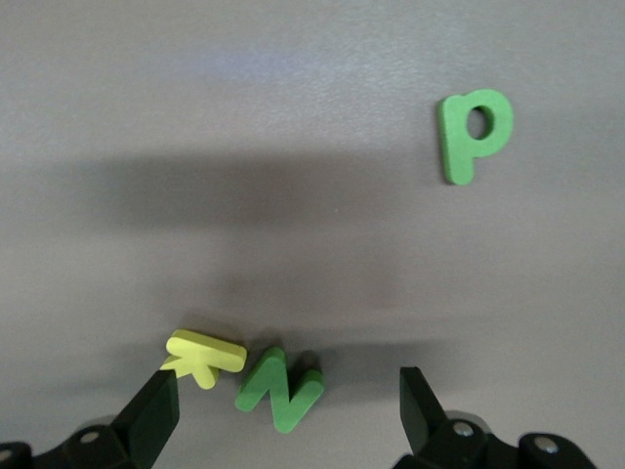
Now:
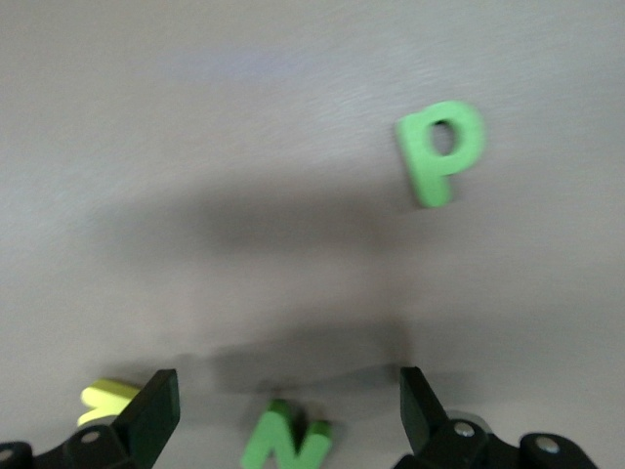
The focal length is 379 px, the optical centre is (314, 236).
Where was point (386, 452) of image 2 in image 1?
[393, 411]
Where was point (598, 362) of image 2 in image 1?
[598, 357]
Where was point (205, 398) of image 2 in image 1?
[230, 335]
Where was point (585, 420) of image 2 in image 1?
[572, 405]
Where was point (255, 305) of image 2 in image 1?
[306, 251]
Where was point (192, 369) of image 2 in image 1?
[224, 304]
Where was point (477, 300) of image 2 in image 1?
[514, 285]
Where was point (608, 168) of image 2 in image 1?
out of view
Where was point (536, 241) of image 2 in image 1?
[581, 242]
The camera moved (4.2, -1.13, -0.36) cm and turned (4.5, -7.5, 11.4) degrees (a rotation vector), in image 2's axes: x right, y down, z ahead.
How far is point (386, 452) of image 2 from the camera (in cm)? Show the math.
Same point in image 1: (393, 411)
Lens distortion: small
Without the rotation = (393, 411) rotated by (-4.5, 7.5, -11.4) degrees = (490, 431)
Disparity in x = 490 - 386 = 104 px
Pixels from centre = 490 - 314 = 176 px
Depth = (focal length * move right - pixels from centre * move ahead) / disparity = (379 * 4.2 - 176 * (-0.36)) / 104 = (1591.8 - (-63.36)) / 104 = 1655.16 / 104 = 15.9 cm
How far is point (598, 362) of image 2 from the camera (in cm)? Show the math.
Same point in image 1: (598, 357)
Lens distortion: small
Without the rotation = (598, 357) rotated by (-4.5, 7.5, -11.4) degrees = (719, 334)
Disparity in x = 719 - 598 = 121 px
Pixels from centre = 719 - 314 = 405 px
Depth = (focal length * move right - pixels from centre * move ahead) / disparity = (379 * 4.2 - 405 * (-0.36)) / 121 = (1591.8 - (-145.8)) / 121 = 1737.6 / 121 = 14.4 cm
